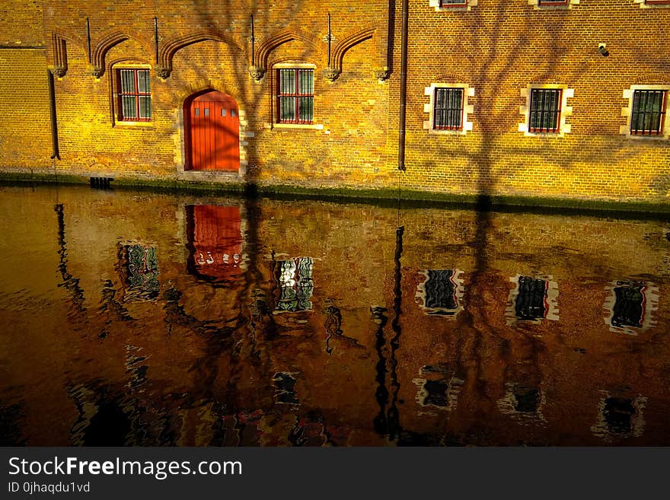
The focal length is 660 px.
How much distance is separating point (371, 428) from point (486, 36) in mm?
12784

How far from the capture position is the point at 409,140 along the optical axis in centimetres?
1667

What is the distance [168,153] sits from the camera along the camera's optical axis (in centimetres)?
1836

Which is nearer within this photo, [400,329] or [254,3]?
[400,329]

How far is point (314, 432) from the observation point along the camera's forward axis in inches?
205

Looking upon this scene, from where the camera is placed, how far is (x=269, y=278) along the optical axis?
9.51m

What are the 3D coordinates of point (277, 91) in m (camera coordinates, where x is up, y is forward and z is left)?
(4.24, 17.55, 1.54)

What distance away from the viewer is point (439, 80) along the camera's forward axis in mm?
16250

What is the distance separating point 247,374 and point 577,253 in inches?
283

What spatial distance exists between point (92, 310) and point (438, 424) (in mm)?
4690

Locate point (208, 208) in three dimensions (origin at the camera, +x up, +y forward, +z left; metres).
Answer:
(0.95, 15.15, 2.93)

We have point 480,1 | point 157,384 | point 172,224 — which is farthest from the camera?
point 480,1

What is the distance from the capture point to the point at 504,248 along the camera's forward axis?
11.6 m

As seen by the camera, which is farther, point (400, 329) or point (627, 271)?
point (627, 271)

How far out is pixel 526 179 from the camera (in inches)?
634

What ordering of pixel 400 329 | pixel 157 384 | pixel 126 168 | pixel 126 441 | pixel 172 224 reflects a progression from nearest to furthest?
pixel 126 441 < pixel 157 384 < pixel 400 329 < pixel 172 224 < pixel 126 168

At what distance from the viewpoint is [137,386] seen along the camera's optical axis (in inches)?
233

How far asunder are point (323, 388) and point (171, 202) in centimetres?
1093

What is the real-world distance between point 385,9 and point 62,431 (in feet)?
44.3

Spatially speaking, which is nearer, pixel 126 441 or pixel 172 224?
pixel 126 441

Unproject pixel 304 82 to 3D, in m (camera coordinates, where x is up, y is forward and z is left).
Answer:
(4.42, 17.33, 0.79)

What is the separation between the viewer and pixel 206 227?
13.0 metres

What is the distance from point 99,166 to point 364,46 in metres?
8.33
